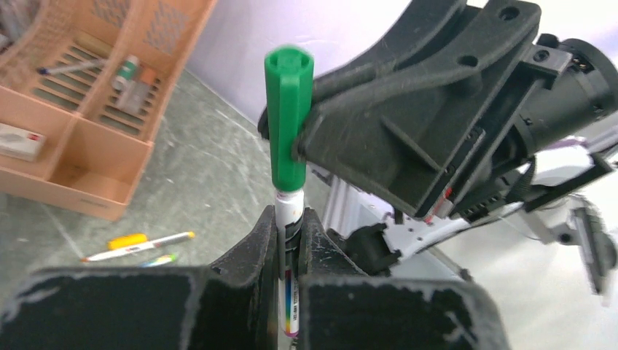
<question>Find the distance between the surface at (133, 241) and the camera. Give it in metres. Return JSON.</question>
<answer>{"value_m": 0.387}</answer>
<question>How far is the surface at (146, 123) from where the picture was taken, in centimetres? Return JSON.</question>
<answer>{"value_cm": 50.7}</answer>
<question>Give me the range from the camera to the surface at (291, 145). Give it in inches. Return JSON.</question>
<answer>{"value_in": 3.4}</answer>
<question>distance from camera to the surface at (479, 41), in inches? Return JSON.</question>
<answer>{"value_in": 4.9}</answer>
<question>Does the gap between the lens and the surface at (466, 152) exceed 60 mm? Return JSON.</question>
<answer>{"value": true}</answer>
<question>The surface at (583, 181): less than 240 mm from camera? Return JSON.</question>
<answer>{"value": false}</answer>
